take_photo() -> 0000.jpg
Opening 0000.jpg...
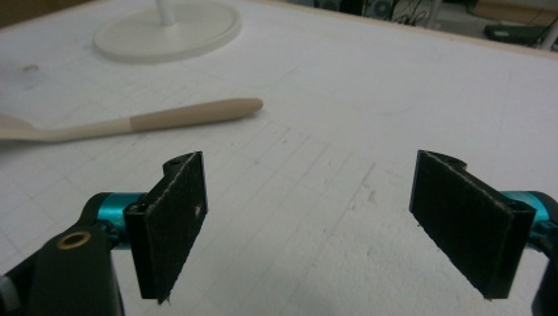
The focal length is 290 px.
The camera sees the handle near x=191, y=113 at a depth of 25.2 centimeters.
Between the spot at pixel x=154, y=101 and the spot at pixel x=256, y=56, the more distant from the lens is the spot at pixel x=256, y=56.
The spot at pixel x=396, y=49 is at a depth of 35.1 centimeters.
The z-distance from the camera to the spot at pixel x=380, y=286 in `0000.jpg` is 15.4 centimeters.
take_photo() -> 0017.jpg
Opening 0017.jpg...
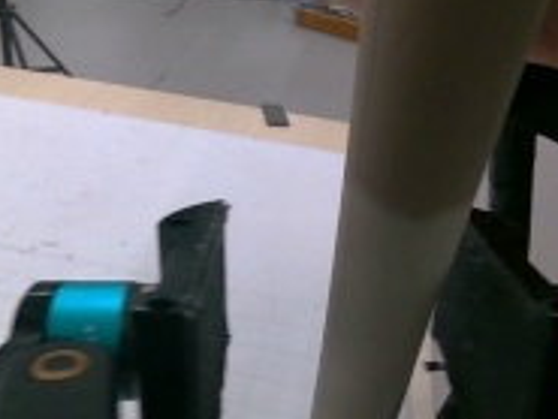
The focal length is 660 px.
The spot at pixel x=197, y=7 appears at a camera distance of 296.3 centimeters.
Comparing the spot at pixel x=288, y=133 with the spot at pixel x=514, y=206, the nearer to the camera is the spot at pixel x=514, y=206.
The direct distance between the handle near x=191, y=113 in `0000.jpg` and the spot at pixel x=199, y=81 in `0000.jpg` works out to 8.1 centimeters.
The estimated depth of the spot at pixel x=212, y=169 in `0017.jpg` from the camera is 47.9 centimeters.
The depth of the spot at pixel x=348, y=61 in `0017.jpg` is 256.4 centimeters.
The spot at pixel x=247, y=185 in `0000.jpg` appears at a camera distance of 20.8 centimeters.
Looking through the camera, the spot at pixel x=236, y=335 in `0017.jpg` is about 33.4 centimeters away.
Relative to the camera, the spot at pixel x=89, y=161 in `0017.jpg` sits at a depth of 47.0 centimeters.
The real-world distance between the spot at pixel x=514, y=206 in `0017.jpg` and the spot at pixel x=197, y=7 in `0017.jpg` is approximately 291.1 centimeters.
